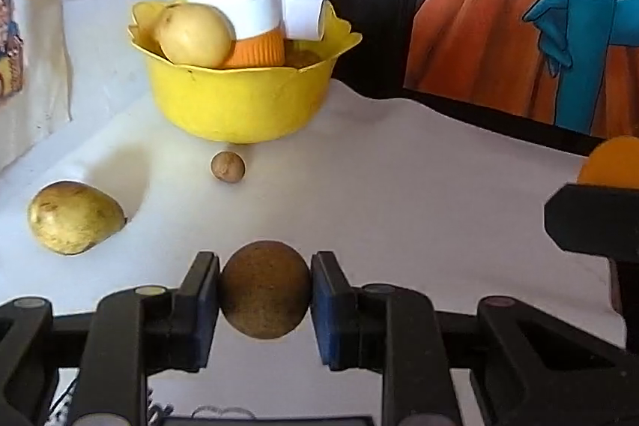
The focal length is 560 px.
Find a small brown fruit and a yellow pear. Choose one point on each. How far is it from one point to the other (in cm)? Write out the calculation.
Small brown fruit: at (227, 168), depth: about 46.5 cm
Yellow pear: at (76, 217), depth: about 36.3 cm
Offset in the image plane: about 10.2 cm
Depth offset = 46.5 - 36.3 = 10.2 cm
Total distance = sqrt(offset in the image plane^2 + depth offset^2) = sqrt(10.2^2 + 10.2^2) = 14.4 cm
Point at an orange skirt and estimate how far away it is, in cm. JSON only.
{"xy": [509, 6], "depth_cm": 72.1}
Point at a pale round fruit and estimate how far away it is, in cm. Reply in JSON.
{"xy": [195, 37], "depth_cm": 42.8}
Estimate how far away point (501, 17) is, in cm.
73.4
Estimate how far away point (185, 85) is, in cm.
46.5
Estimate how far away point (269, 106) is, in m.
0.478
